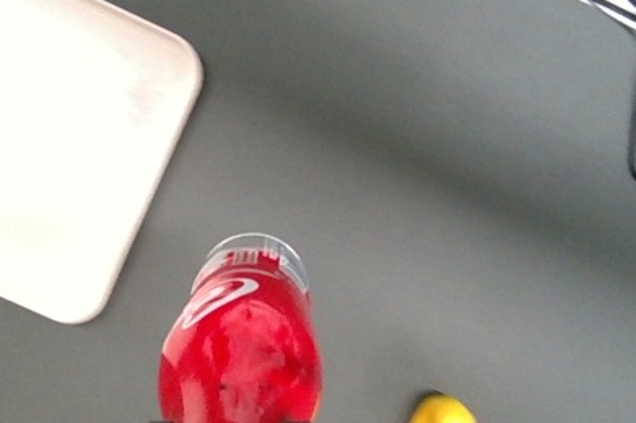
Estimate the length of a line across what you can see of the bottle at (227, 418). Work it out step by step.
Real size: about 3.7 cm
Edges: (164, 417), (312, 420)
Size in pixels = sqrt((312 - 164)^2 + (420 - 417)^2) = 148 px
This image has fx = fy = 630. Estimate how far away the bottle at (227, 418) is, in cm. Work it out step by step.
Depth = focal length * real size / size in pixels = 630 * 3.7 / 148 = 15.8 cm
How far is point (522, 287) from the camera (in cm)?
57.3
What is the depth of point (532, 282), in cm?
57.3
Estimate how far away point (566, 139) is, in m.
0.558
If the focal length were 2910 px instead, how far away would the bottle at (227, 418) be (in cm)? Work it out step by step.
Depth = focal length * real size / size in pixels = 2910 * 3.7 / 148 = 72.8 cm
